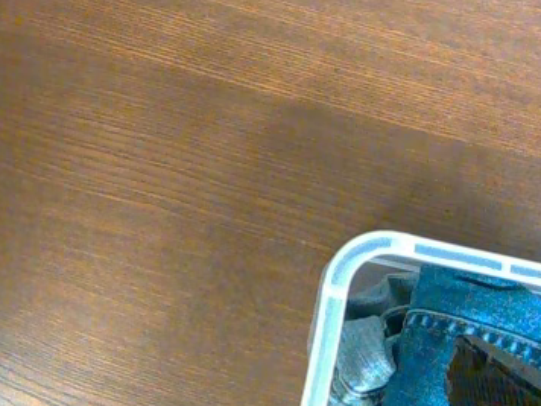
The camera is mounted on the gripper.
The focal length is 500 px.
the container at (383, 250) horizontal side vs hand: right
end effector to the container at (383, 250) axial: 4.6 inches
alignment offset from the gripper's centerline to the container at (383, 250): right by 3.1 inches / down by 1.9 inches
